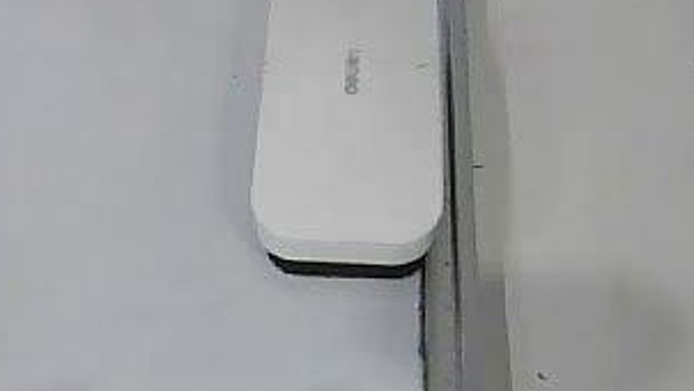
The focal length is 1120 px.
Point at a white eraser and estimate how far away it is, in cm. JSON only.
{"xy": [350, 146], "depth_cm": 37.0}
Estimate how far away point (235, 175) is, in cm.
39.8
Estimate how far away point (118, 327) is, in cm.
35.8
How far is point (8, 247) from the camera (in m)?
0.376
